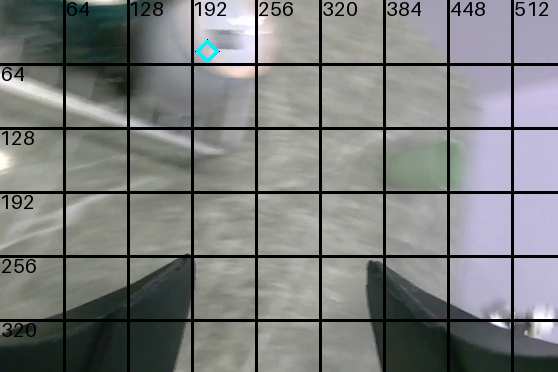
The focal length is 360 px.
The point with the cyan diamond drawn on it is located 17.2 centimetres from the end effector's fingertips.
